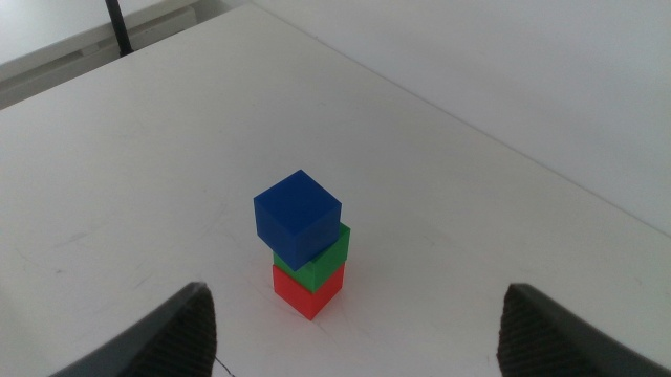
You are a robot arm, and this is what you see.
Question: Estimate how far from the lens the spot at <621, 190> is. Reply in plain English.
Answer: 23.0 in or so.

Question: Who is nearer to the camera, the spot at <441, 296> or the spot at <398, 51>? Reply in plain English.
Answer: The spot at <441, 296>.

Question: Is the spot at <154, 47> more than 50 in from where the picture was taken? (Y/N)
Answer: N

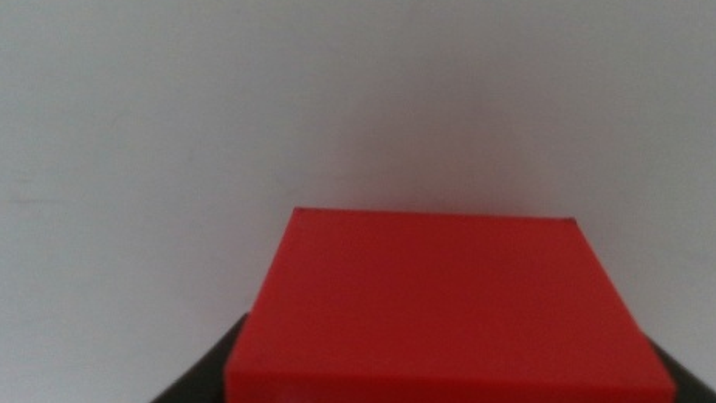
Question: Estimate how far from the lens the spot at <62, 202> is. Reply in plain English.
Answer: 5.8 in or so.

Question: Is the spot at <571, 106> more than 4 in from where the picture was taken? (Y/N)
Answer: Y

